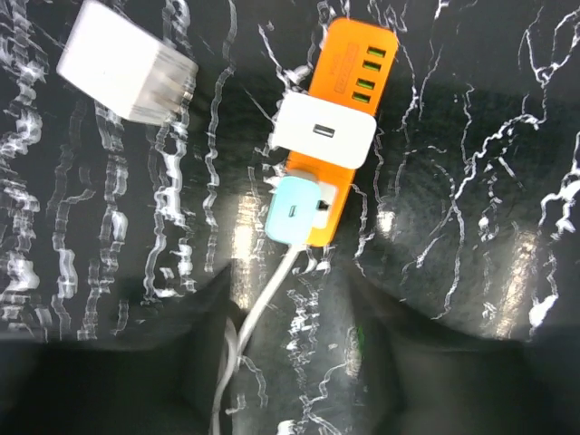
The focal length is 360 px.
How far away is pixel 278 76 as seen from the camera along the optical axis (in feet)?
0.93

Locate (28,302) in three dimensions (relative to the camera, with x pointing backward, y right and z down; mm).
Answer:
(-363, -274, 84)

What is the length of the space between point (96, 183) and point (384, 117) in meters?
0.26

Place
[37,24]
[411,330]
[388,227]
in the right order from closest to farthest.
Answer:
[411,330]
[388,227]
[37,24]

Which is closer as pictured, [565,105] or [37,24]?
[565,105]

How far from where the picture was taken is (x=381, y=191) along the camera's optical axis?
0.930 feet

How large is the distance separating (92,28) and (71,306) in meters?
0.26

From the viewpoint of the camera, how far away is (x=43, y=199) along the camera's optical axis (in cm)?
33.9

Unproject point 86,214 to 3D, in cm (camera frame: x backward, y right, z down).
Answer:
(-33.3, -19.6, -0.7)

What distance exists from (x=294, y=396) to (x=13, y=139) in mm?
360

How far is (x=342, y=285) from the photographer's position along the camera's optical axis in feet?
0.99

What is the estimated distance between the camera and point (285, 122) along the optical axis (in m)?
0.20

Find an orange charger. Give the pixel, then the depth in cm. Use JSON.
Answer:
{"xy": [354, 59], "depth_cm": 24.0}

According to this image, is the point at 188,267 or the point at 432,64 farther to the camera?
the point at 188,267

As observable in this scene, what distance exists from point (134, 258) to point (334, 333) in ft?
0.65

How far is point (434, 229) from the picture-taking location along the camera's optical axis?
0.28 m

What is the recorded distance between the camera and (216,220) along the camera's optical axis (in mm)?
312

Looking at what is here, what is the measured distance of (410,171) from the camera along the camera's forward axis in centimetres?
27.7
